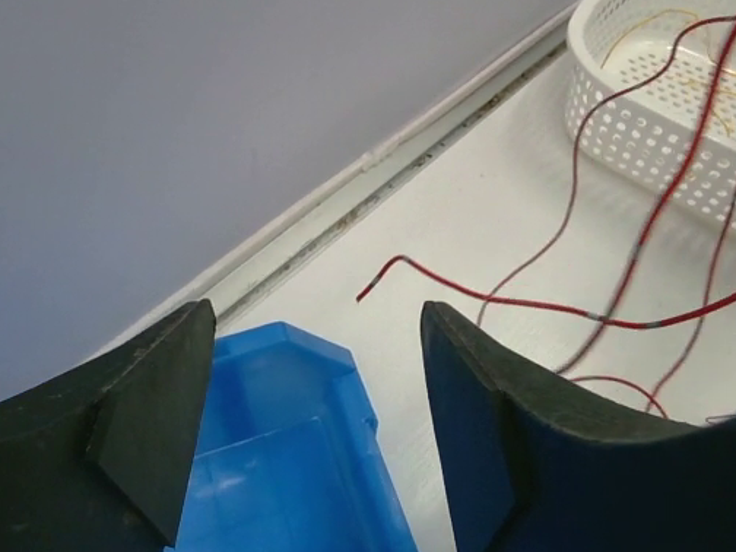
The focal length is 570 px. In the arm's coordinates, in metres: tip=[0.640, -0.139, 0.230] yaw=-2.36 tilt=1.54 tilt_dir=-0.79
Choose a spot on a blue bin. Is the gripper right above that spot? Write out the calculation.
Blue bin: at (291, 500)
Spot straight below the gripper: (323, 502)
Offset right in the image ≈ -0.016 m
Offset up in the image ≈ 0.001 m
Image right, in the arm's axes = (cos(yaw), sin(yaw)) = (cos(-2.36), sin(-2.36)) = (-0.710, -0.704)
Image up, in the arm's axes = (-sin(yaw), cos(yaw)) = (0.704, -0.710)
Move = offset right × image right + offset up × image up = -0.016 × (-0.710, -0.704) + 0.001 × (0.704, -0.710) = (0.012, 0.011) m
New position = tip + move = (0.640, -0.139) + (0.012, 0.011) = (0.652, -0.128) m
Distance to move = √(0.012² + 0.011²) = 0.016 m
Lined up (within 0.02 m)? 0.016 < 0.02, so yes
